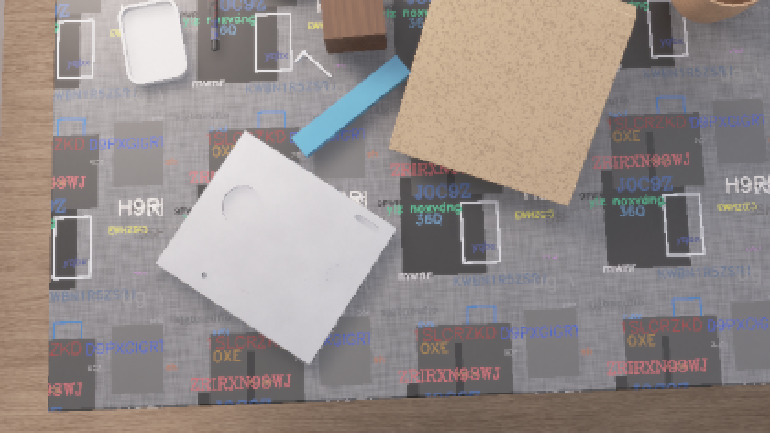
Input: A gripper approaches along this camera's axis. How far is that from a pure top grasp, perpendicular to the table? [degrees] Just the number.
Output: 6
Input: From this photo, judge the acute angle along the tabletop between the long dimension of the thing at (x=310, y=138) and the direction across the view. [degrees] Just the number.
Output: 39
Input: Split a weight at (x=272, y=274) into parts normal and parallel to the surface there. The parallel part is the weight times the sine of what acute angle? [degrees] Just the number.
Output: 0
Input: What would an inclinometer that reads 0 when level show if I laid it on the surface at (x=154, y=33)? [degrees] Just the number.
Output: 0
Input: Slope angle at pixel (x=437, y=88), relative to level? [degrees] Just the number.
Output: 32
